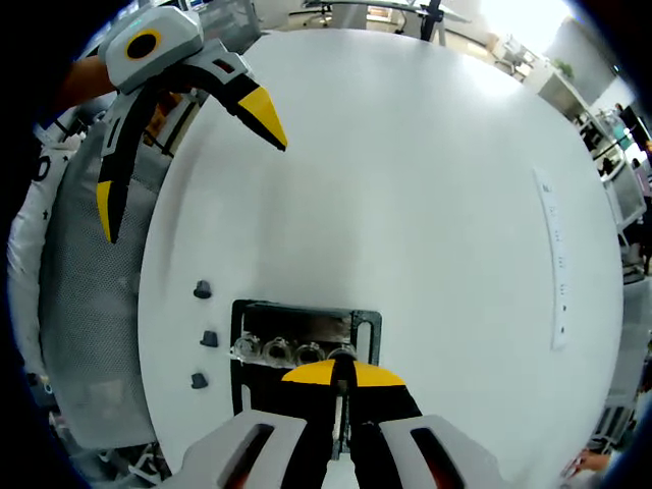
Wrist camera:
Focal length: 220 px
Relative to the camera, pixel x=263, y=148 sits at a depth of 8.8 inches.
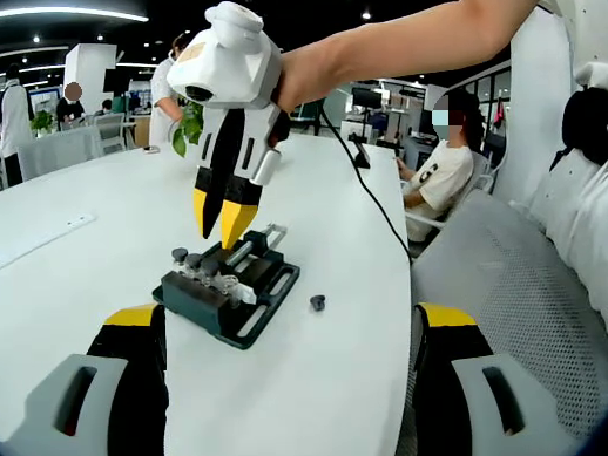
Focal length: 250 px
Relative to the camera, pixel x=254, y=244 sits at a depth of 13.0 inches.
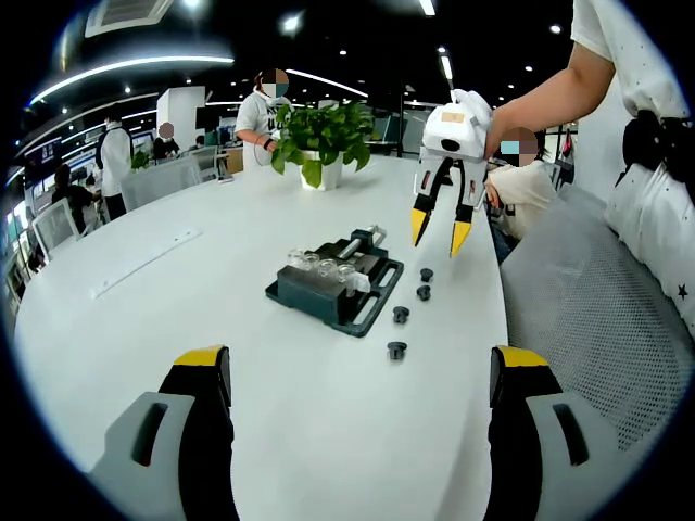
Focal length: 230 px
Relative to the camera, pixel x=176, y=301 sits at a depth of 9.5 inches.
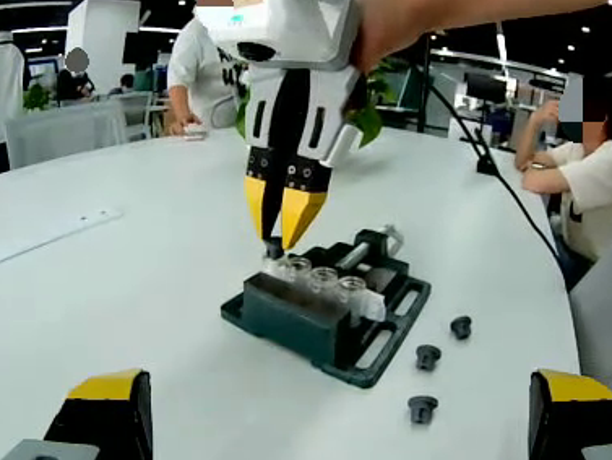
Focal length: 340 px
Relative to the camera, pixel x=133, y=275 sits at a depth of 12.5 inches.
